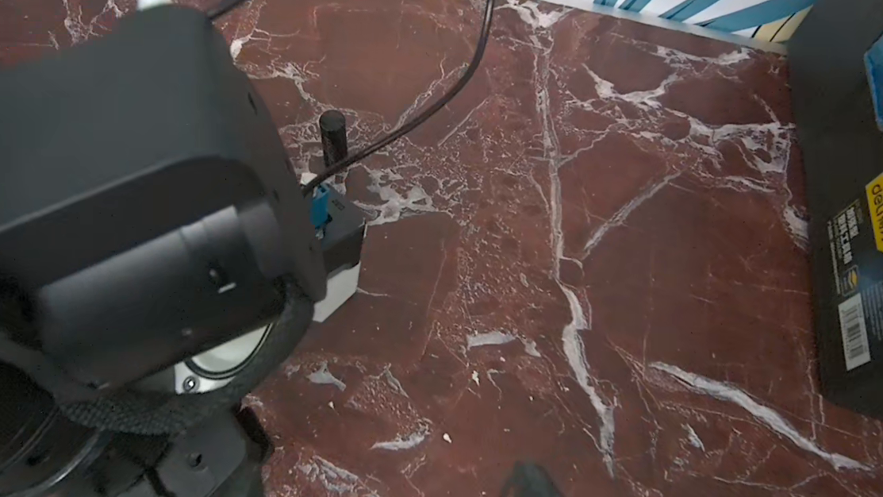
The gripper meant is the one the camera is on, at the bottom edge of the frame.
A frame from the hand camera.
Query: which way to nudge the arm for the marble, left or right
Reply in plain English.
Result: The marble? right.
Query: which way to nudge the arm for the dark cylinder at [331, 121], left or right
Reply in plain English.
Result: The dark cylinder at [331, 121]? left.
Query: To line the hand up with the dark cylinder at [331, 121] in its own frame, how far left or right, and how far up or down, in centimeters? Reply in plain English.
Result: Move the gripper 4.3 cm left and 5.2 cm down.
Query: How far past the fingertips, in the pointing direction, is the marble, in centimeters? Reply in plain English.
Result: It's 23.3 cm.
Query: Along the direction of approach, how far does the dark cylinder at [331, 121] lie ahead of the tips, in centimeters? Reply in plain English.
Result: 32.1 cm.
